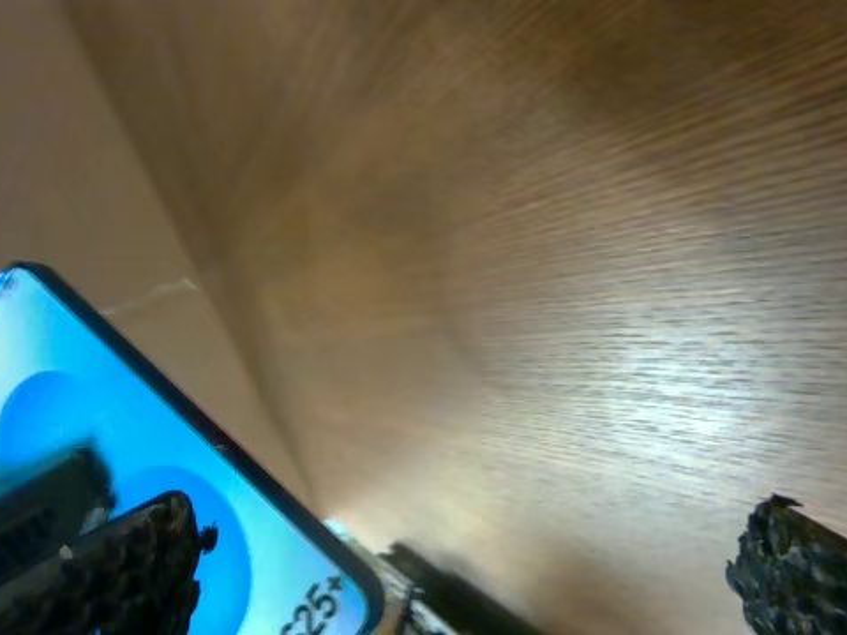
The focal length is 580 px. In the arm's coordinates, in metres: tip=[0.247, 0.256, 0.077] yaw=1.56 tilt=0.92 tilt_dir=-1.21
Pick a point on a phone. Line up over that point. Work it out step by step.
Phone: pixel (48, 388)
Going straight down, the gripper lands at: (757, 314)
Error right in the image: about -0.132 m
Error up in the image: about -0.039 m
Image right, in the arm's axes = (cos(yaw), sin(yaw)) = (cos(1.56), sin(1.56)) = (0.011, 1.000)
Image up, in the arm's axes = (-sin(yaw), cos(yaw)) = (-1.000, 0.011)
Move = error right * image right + error up * image up = -0.132 * (0.011, 1.000) + (-0.039) * (-1.000, 0.011) = (0.038, -0.132) m
New position = tip + move = (0.247, 0.256) + (0.038, -0.132) = (0.285, 0.124) m
Distance to move = sqrt(0.038^2 + (-0.132)^2) = 0.137 m
Already lined up (within 0.02 m)? 0.137 >= 0.02, so no
